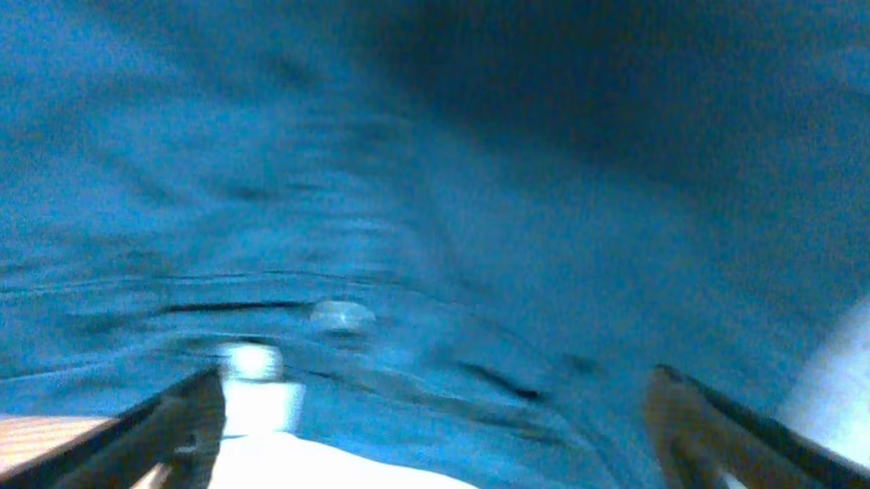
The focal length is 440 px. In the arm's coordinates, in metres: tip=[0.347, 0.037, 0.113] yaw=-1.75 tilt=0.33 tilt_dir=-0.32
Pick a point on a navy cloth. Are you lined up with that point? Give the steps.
Navy cloth: pixel (553, 175)
Where the gripper would land: (420, 287)
Offset right in the image: about 0.064 m
Offset up in the image: about 0.054 m
Image right, in the arm's axes = (cos(yaw), sin(yaw)) = (cos(-1.75), sin(-1.75)) = (-0.178, -0.984)
Image up, in the arm's axes = (-sin(yaw), cos(yaw)) = (0.984, -0.178)
Move = offset right * image right + offset up * image up = 0.064 * (-0.178, -0.984) + 0.054 * (0.984, -0.178) = (0.042, -0.073) m
Goal = tip + move = (0.347, 0.037) + (0.042, -0.073) = (0.389, -0.036) m
Distance to move = sqrt(0.042^2 + (-0.073)^2) = 0.084 m
Lined up (within 0.02 m)? 0.084 >= 0.02, so no
